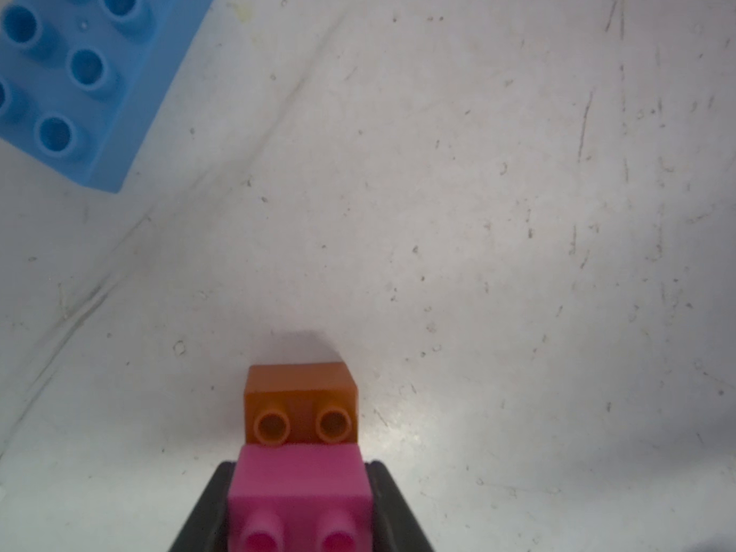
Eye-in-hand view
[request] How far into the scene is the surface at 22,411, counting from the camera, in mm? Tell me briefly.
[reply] Roughly 95 millimetres.
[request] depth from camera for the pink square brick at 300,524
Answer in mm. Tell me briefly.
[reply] 74 millimetres.
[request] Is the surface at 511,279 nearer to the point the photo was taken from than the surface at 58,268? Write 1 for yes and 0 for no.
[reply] 0
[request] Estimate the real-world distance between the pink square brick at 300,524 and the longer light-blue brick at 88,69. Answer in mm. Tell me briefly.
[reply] Straight line: 107 millimetres.
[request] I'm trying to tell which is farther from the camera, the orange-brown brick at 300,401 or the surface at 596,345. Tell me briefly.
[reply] The surface at 596,345, I'd say.
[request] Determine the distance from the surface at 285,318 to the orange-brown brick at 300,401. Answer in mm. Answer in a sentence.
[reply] It comes to 27 millimetres.
